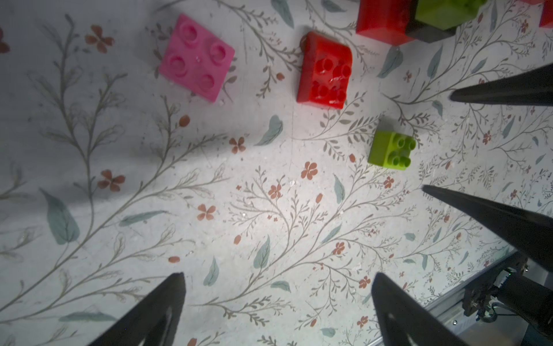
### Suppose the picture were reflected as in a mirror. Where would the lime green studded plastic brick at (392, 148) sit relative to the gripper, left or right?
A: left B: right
A

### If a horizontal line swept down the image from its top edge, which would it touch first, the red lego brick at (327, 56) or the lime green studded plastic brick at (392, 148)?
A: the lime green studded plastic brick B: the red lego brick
B

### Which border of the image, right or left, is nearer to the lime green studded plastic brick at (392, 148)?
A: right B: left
A

